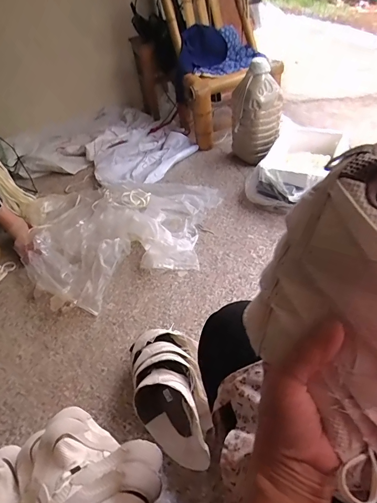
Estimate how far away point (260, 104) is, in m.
1.391
